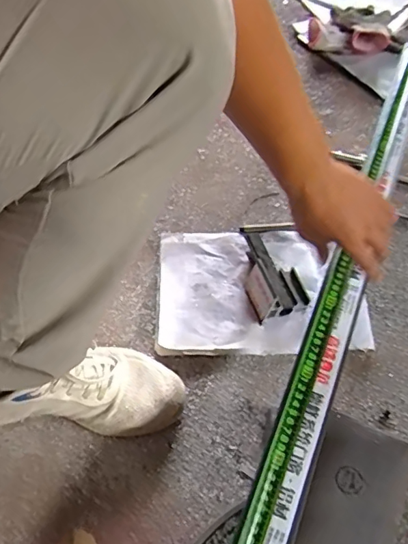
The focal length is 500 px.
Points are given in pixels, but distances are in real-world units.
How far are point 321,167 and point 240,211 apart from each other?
11.89 inches

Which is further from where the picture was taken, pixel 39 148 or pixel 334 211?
pixel 334 211

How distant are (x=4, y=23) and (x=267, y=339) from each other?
0.49 meters

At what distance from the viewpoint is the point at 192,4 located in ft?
0.91

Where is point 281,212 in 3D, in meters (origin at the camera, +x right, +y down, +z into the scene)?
(0.127, -0.095, 0.811)

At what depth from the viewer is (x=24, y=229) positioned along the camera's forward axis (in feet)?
1.14

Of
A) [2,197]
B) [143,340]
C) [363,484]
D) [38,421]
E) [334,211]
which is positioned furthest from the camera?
[143,340]

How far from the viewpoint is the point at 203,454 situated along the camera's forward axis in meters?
0.58

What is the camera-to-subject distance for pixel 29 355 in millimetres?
473

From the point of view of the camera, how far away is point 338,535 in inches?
17.84

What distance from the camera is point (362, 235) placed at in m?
0.56

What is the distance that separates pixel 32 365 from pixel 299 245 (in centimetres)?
43.0

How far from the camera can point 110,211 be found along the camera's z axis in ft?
1.08

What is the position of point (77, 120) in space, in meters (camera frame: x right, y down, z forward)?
(-0.067, -0.079, 0.276)

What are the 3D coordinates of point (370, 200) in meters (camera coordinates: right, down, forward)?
(0.187, -0.079, 0.553)

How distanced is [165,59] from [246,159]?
63.4 cm

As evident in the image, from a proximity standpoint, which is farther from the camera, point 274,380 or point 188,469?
point 274,380

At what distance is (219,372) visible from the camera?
25.31 inches

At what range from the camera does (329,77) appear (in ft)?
3.39

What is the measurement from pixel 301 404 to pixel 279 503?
0.332 feet

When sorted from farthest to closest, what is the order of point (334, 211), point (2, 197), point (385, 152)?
point (385, 152) > point (334, 211) > point (2, 197)

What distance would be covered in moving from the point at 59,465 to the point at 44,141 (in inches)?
16.96

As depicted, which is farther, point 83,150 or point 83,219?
point 83,219
